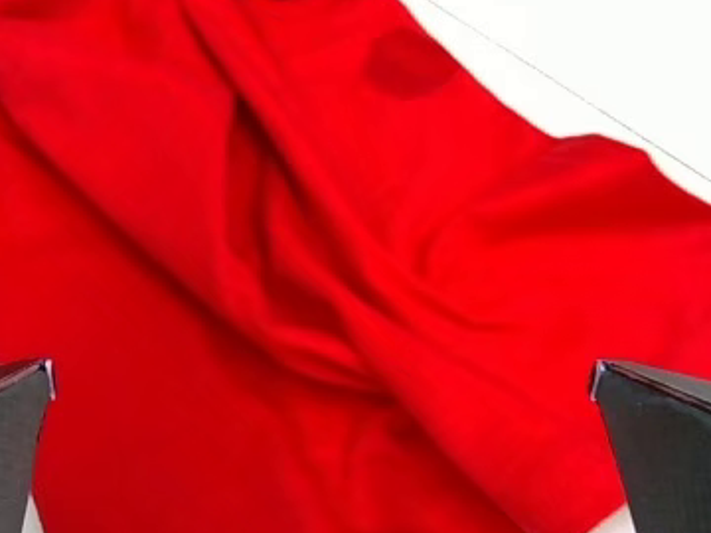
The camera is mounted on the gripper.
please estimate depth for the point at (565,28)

Close to 0.32 m.

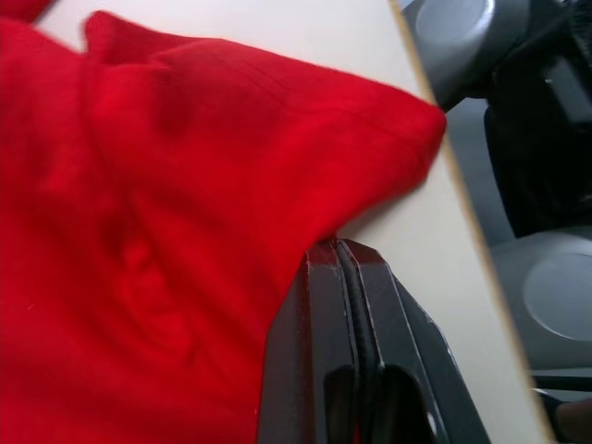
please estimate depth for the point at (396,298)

Close to 0.07 m.

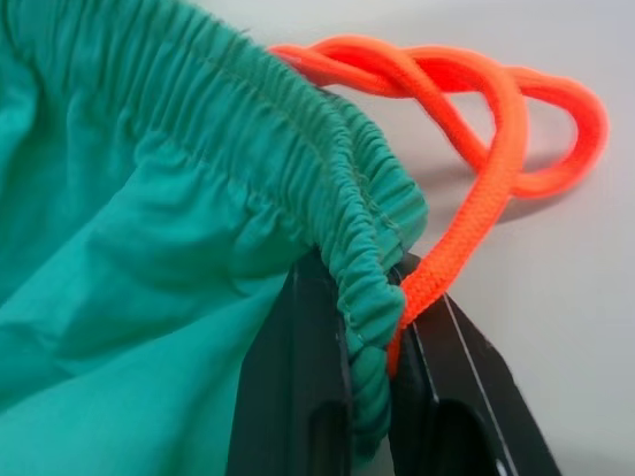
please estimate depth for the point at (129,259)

Close to 0.09 m.

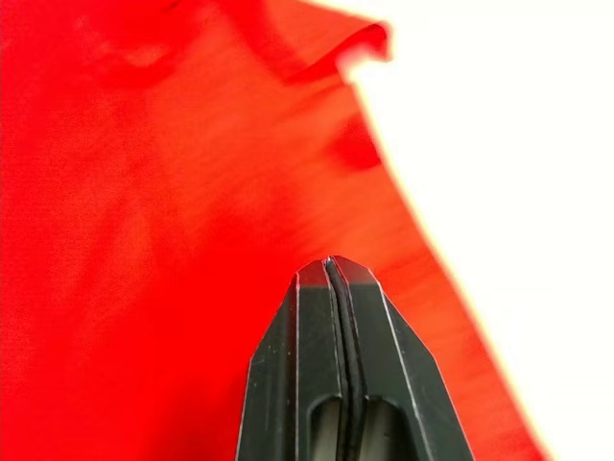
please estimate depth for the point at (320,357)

Close to 0.06 m.

